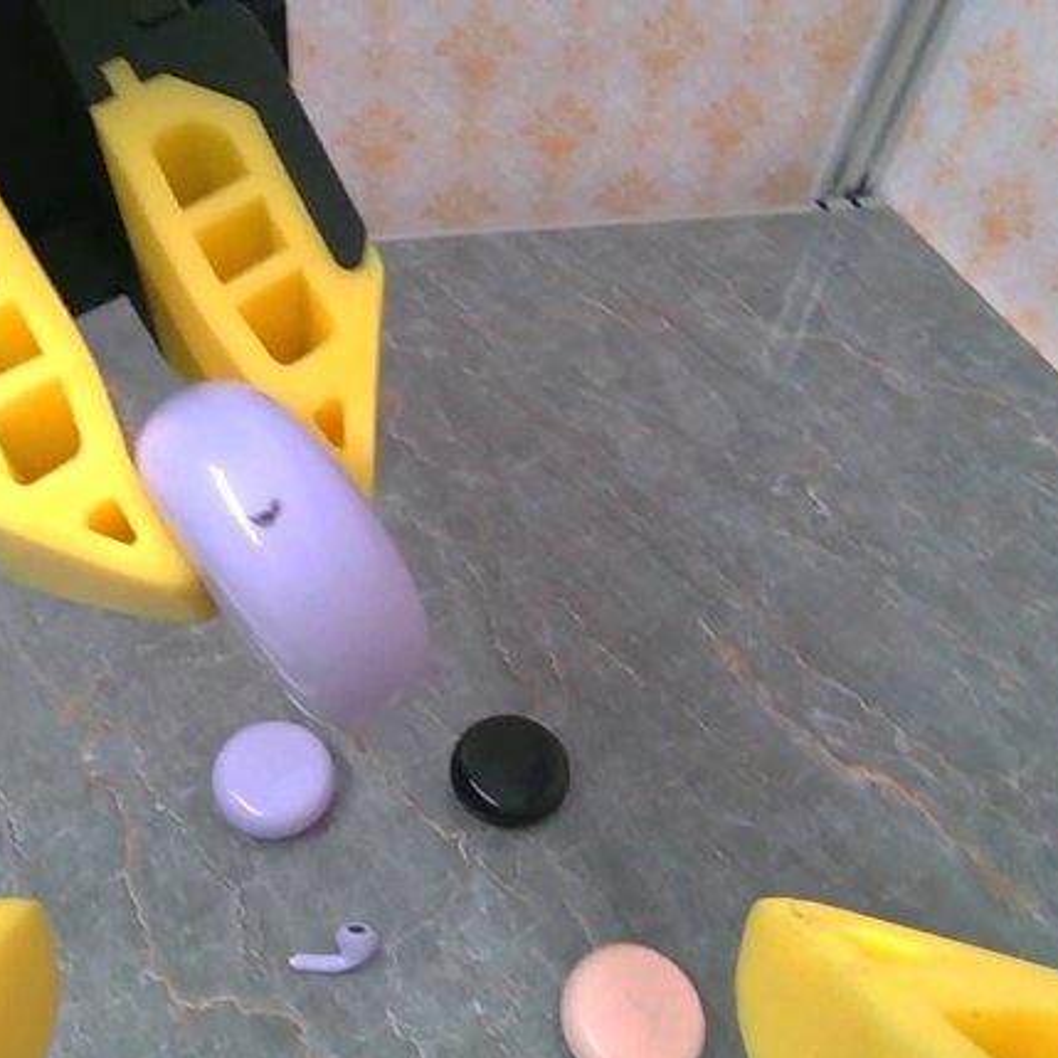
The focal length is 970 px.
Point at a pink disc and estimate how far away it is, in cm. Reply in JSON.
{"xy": [627, 1004], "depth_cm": 33.2}
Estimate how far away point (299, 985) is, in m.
0.35
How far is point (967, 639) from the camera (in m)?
0.47
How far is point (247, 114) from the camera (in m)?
0.13
